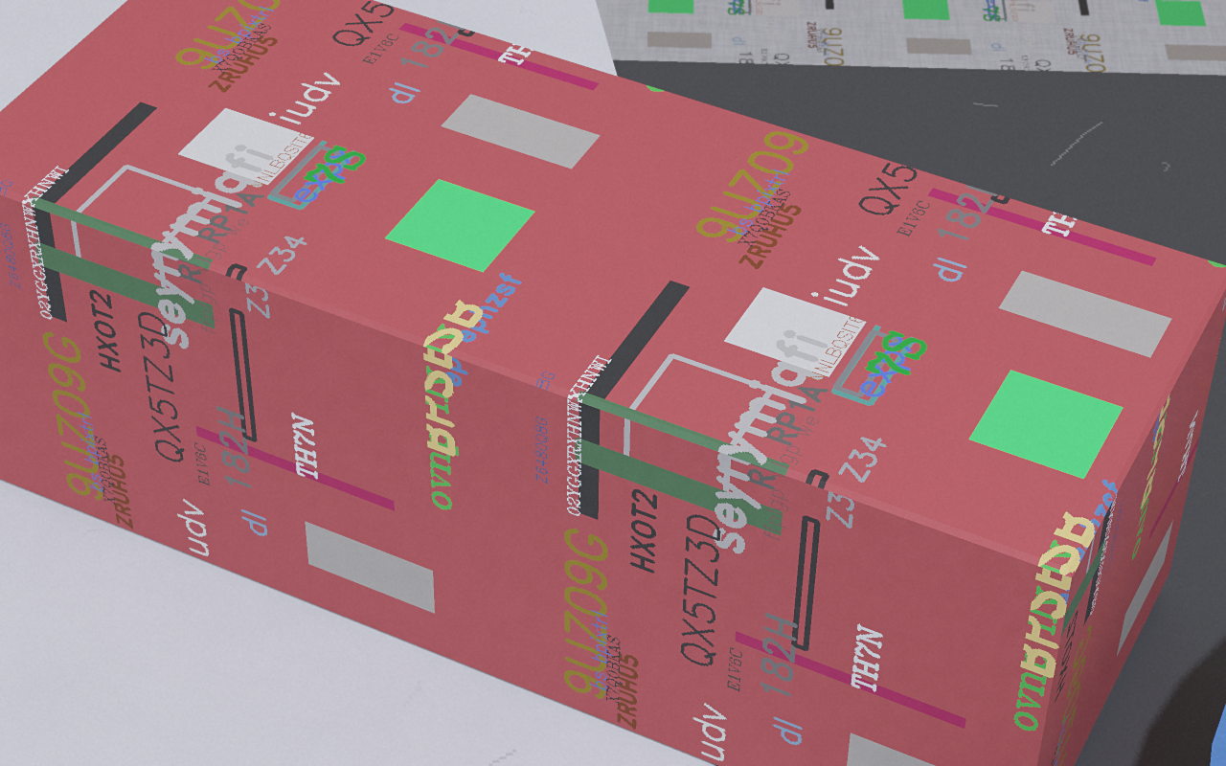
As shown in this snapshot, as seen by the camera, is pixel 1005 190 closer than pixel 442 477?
No

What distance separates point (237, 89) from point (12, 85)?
13.2 cm

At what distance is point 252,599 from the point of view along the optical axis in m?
0.456

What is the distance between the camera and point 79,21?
1.904ft

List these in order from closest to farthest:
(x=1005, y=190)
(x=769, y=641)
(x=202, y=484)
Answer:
(x=769, y=641) → (x=202, y=484) → (x=1005, y=190)

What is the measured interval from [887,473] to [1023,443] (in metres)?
0.021

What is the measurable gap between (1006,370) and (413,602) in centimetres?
10.7

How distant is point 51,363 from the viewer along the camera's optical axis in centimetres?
44.8

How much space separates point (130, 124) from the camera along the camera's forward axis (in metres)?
0.439

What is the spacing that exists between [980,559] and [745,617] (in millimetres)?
45

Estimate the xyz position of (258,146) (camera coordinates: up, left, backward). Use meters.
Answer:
(0.038, 0.057, -0.436)

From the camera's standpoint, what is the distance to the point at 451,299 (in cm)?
40.9

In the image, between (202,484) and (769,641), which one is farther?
(202,484)

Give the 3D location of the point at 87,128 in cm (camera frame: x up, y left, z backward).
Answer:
(4.1, 8.5, -43.9)

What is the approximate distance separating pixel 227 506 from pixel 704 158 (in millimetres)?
98

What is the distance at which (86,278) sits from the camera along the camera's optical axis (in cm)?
42.9

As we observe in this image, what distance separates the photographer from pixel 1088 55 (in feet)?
6.801

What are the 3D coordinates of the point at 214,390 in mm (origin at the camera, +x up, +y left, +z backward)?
(-1, 63, -432)

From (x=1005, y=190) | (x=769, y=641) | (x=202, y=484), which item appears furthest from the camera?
(x=1005, y=190)

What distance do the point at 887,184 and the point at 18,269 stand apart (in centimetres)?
14.0

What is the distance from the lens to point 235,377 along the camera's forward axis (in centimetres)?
42.7

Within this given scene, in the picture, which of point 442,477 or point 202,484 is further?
point 202,484

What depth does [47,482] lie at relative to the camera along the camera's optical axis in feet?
1.540
